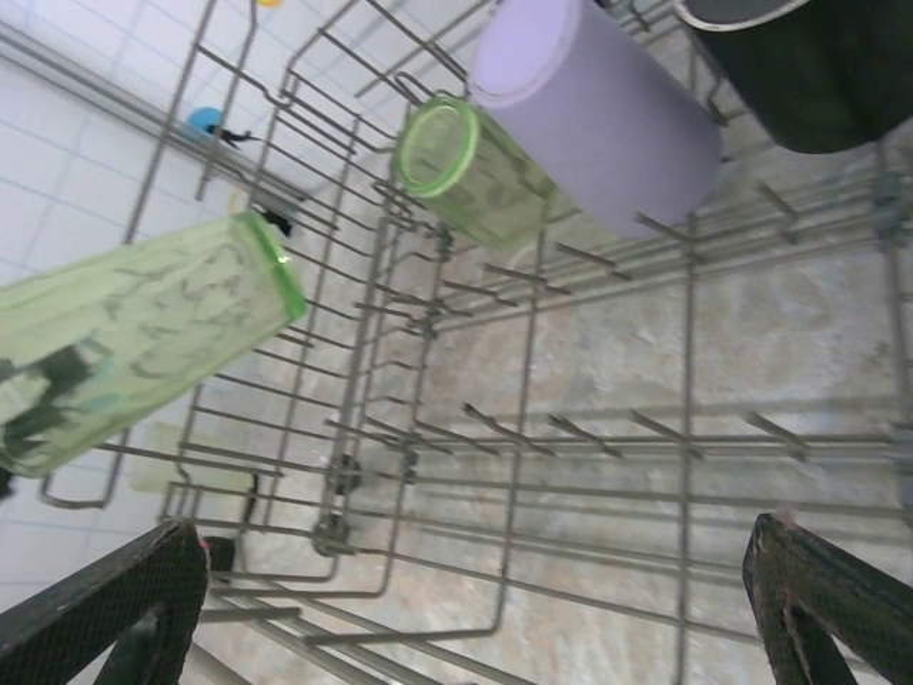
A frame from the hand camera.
> When pixel columns are numbered from the left, which object has the smaller column index, the black mug or the green cup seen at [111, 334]?
1: the green cup 2: the black mug
1
> Should the gripper head right in the camera's view if it wants to get sideways closer to the black mug?
1: yes 2: no
1
> If this image loads line by line from the bottom up, which of the black mug or the green cup appears on screen first?
1: the green cup 2: the black mug
1
> Should an alarm that triggers when the green cup is right of the gripper in the camera view stay silent?
1: no 2: yes
2
